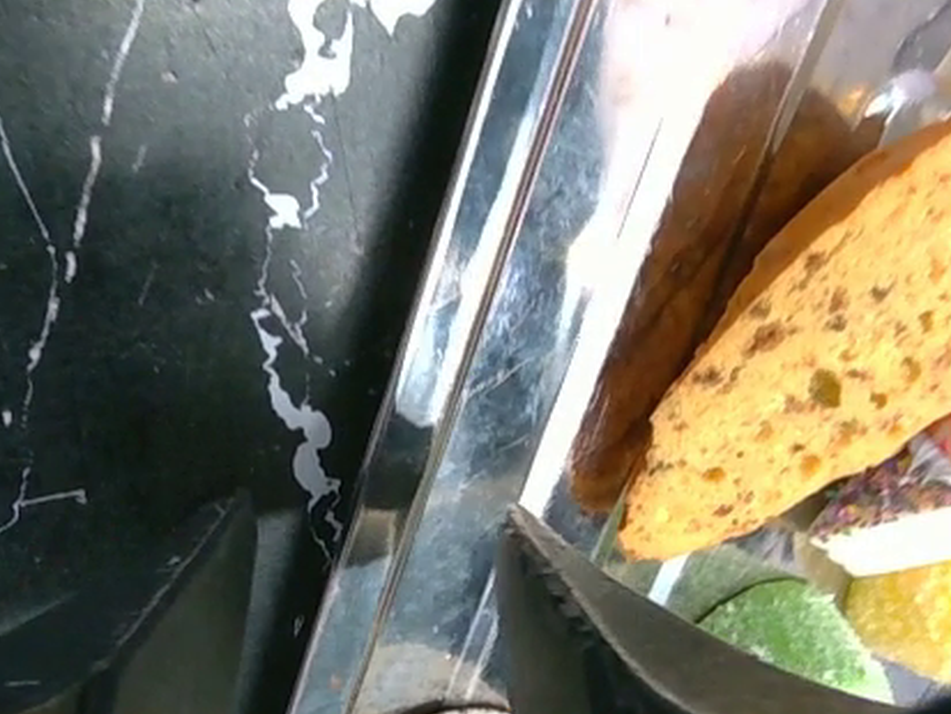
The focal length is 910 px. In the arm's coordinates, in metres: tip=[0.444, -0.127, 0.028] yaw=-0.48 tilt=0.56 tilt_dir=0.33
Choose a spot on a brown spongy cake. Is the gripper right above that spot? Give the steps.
Brown spongy cake: pixel (926, 268)
Spot straight below the gripper: (357, 499)
Error right in the picture ≈ 0.092 m
Error up in the picture ≈ 0.036 m
Picture right, in the arm's axes = (cos(yaw), sin(yaw)) = (cos(-0.48), sin(-0.48)) = (0.887, -0.462)
Picture up, in the arm's axes = (-sin(yaw), cos(yaw)) = (0.462, 0.887)
Move = error right × picture right + error up × picture up = 0.092 × (0.887, -0.462) + 0.036 × (0.462, 0.887) = (0.098, -0.011) m
New position = tip + move = (0.444, -0.127) + (0.098, -0.011) = (0.542, -0.138) m
Distance to move = √(0.098² + (-0.011)²) = 0.099 m
Lined up (within 0.02 m)? 0.099 ≥ 0.02, so no
